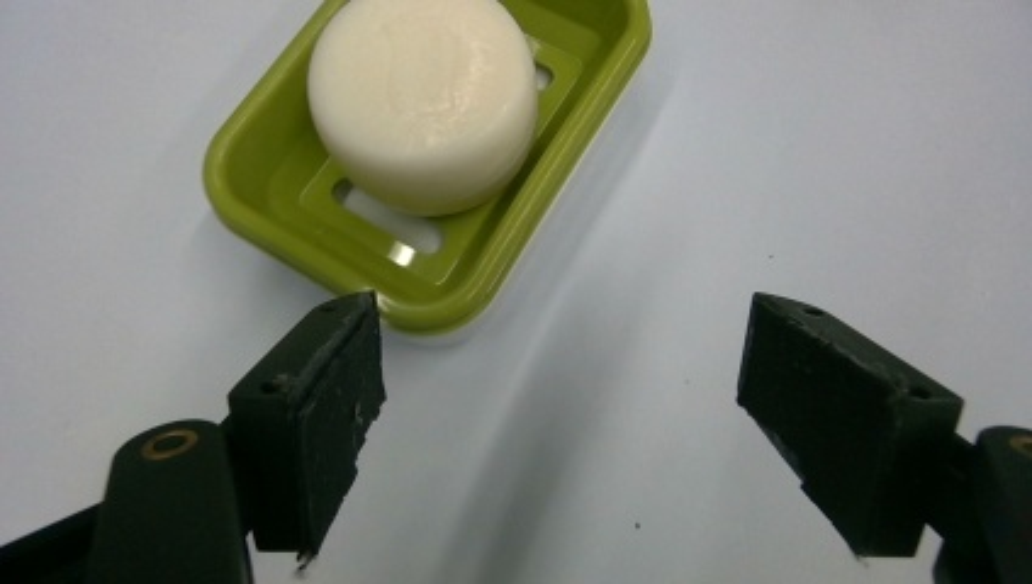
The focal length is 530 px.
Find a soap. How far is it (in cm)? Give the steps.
Location: (422, 100)
Endpoints: (315, 127), (534, 127)
Size in pixels = 534 - 315 = 219 px
Real size ≈ 6.1 cm
Distance from the camera = focal length × real size / size in pixels = 530 × 6.1 / 219 = 14.8 cm
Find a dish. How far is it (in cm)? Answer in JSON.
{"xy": [266, 164], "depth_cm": 16.1}
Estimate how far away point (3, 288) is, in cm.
17.8
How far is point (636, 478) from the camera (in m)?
0.160
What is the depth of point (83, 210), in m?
0.186
